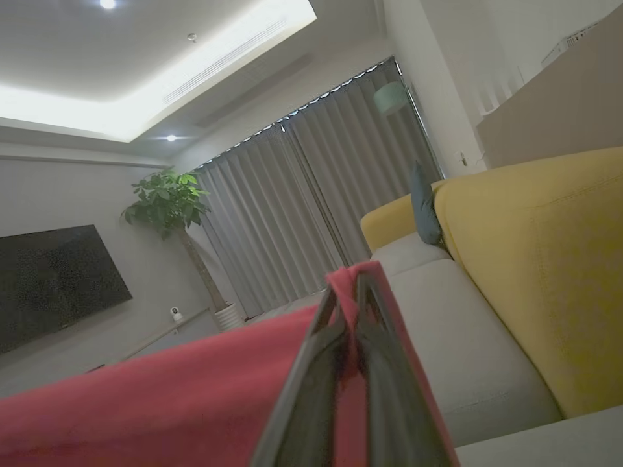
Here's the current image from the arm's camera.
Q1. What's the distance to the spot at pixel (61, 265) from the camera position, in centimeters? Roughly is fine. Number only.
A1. 256

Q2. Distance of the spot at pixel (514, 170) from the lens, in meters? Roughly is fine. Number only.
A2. 0.76

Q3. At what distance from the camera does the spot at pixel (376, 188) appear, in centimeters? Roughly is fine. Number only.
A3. 372

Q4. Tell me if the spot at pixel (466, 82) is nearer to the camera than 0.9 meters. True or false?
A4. False

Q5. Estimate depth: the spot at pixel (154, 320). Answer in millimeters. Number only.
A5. 3133

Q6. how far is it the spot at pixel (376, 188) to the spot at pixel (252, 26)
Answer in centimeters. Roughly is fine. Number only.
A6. 195

